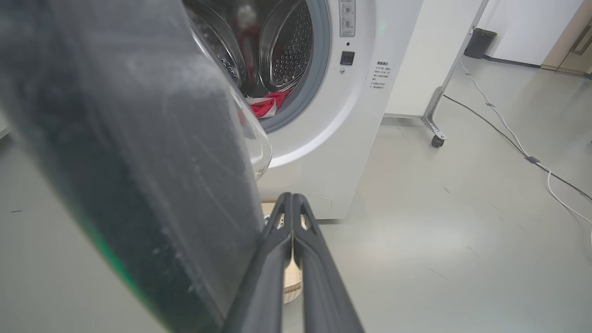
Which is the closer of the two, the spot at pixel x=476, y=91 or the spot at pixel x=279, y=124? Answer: the spot at pixel x=279, y=124
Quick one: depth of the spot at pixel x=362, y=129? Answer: 397 millimeters
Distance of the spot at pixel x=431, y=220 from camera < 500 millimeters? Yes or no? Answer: no
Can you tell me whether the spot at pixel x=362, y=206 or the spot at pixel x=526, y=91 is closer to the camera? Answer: the spot at pixel x=362, y=206
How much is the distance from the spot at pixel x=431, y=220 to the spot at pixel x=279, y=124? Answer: 582 millimeters
